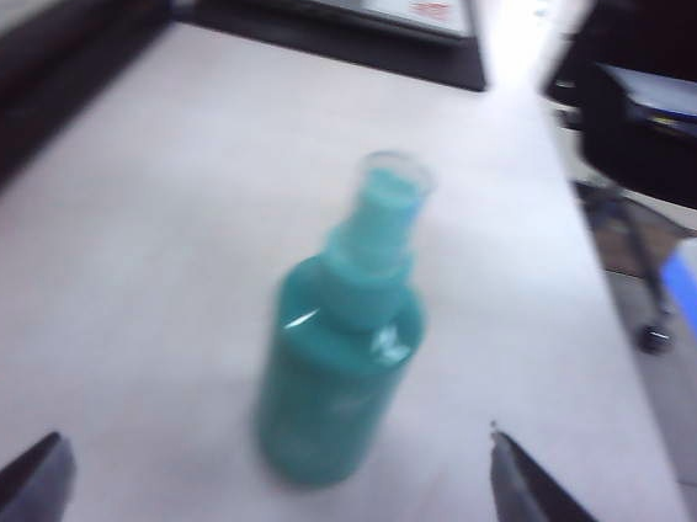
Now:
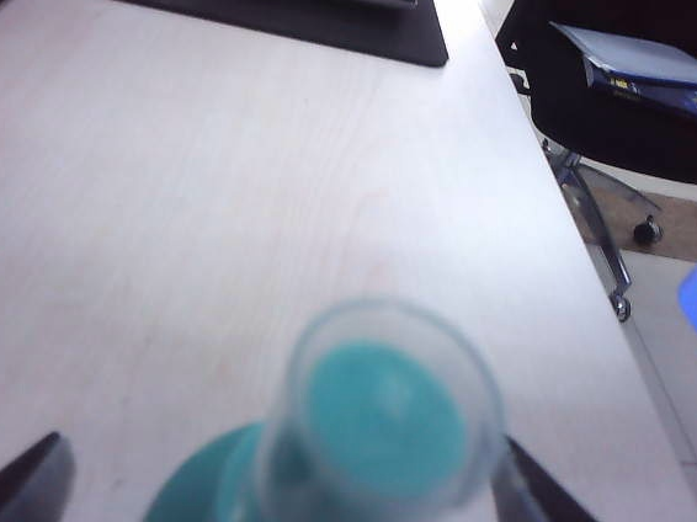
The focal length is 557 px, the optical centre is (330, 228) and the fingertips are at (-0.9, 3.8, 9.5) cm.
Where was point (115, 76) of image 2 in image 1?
[241, 88]
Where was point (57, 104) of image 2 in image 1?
[203, 103]
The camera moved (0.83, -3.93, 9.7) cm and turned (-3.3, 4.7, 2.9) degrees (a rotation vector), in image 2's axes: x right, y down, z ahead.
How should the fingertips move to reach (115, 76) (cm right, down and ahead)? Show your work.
Match in image 1: (241, 88)
Lens distortion: small
Without the rotation = (241, 88) rotated by (3.3, -4.7, -2.9) degrees = (183, 57)
Shift in x = 183 - 115 = 68 px
Pixels from centre = 183 - 330 = -147 px
Depth = (focal length * move right - pixels from centre * move ahead) / shift = (557 * 0.83 - (-147) * 9.7) / 68 = (462.31 - (-1425.9)) / 68 = 1888.21 / 68 = 27.8 cm
Right of the camera = (x - centre x) * depth / focal length = (115 - 330) * 27.8 / 557 = -10.7 cm
Down from the camera = (y - centre y) * depth / focal length = (76 - 228) * 27.8 / 557 = -7.6 cm
From the fingertips = (right, down, depth) - fingertips = (-10.7, -7.6, 27.8) - (-0.9, 3.8, 9.5) = (-9.8, -11.4, 18.3) cm
If I closed now, would that point be between the fingertips? no
